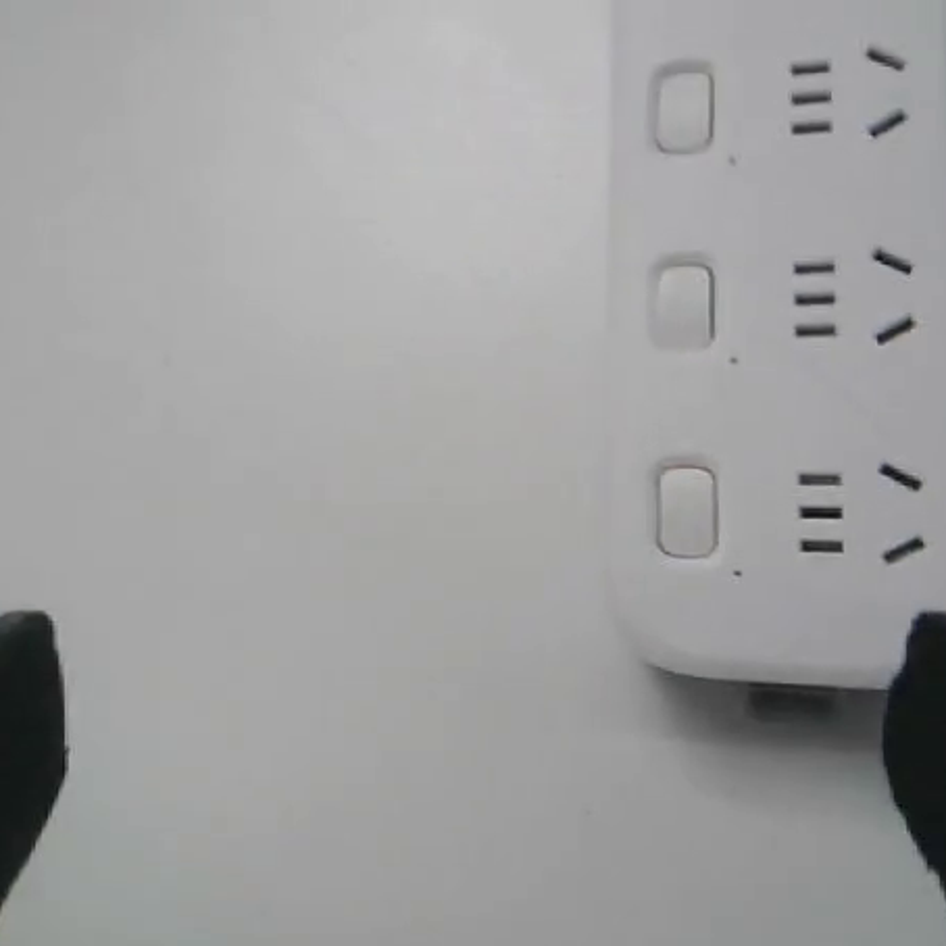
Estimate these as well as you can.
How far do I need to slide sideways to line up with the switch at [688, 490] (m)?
right by 0.041 meters
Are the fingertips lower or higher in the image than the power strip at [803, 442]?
lower
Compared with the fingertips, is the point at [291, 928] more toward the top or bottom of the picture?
bottom
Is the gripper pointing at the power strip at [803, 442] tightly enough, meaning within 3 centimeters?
no
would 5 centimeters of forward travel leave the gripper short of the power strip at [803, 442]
yes
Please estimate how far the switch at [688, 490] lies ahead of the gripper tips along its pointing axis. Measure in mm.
~89 millimeters
